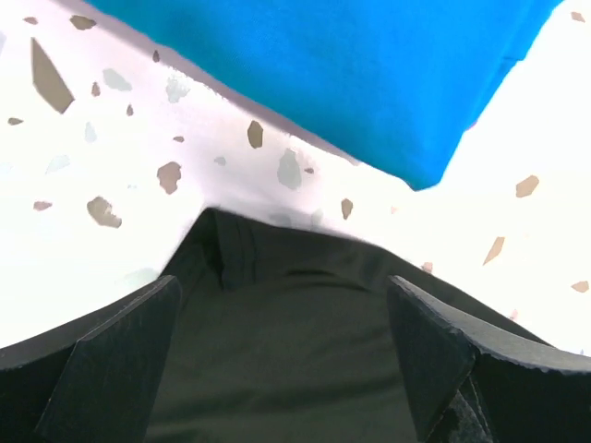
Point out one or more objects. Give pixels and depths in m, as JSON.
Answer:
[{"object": "black t-shirt", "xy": [277, 305], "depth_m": 0.217}, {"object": "folded blue t-shirt", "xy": [351, 74], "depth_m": 0.121}, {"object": "speckled table", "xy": [111, 138], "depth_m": 0.179}]

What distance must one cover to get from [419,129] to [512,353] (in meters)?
0.088

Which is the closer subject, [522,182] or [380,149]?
[380,149]

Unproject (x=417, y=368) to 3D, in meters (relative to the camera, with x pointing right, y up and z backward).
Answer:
(0.036, -0.045, -0.112)

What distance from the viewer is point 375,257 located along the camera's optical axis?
0.218 metres

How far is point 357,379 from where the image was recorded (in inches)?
9.44

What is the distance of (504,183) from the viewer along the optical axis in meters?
0.219

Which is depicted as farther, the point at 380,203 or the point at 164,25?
the point at 380,203

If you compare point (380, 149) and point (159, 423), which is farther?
point (159, 423)

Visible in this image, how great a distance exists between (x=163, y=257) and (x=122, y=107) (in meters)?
0.081

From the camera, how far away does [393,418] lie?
253 mm

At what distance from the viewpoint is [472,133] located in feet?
0.681

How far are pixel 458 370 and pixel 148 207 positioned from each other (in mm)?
165

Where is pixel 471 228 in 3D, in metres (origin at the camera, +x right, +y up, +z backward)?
(0.106, -0.002, -0.223)

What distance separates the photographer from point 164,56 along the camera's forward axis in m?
0.173

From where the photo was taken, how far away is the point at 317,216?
206mm

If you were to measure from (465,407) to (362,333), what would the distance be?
0.503ft

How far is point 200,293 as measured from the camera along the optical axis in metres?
0.208
